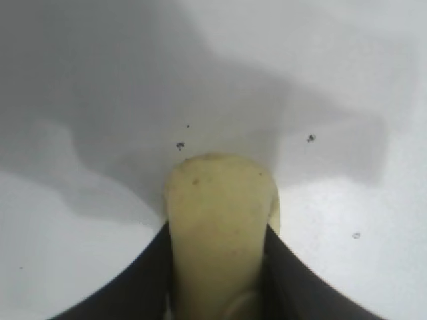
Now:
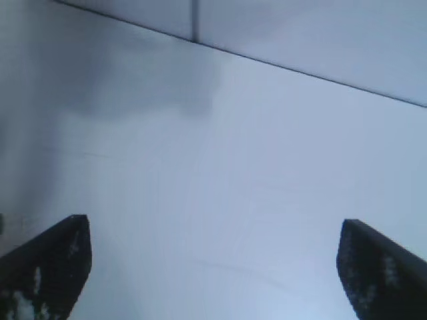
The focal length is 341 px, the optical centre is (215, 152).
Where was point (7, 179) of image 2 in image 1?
out of view
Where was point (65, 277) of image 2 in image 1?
on the gripper
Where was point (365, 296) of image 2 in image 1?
on the gripper
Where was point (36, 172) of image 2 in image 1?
out of view
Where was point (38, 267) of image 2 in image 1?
on the gripper
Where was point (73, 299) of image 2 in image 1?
on the gripper
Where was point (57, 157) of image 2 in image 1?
out of view
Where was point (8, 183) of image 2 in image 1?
out of view
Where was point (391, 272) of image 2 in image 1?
on the gripper
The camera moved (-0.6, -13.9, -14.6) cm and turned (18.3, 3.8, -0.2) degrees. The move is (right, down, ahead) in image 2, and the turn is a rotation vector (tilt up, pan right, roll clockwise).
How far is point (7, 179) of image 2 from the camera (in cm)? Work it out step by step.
Match in image 1: out of view, so can't triangulate
Depth by eye ≈ 26.4 cm
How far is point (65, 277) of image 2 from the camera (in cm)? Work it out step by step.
Match in image 1: it moves with the camera, so can't triangulate
Depth by eye ≈ 10.3 cm
